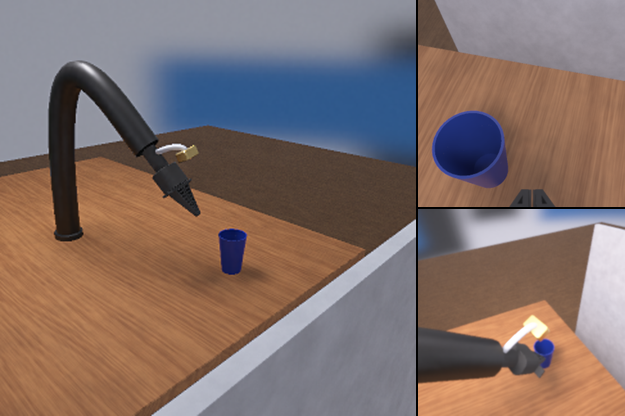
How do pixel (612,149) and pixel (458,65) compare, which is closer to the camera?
Pixel (612,149).
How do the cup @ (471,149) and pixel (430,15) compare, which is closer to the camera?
The cup @ (471,149).
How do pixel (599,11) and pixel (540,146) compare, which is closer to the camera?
Pixel (540,146).
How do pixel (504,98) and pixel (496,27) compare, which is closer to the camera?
Pixel (504,98).
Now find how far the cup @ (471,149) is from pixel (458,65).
About 7.8 inches.
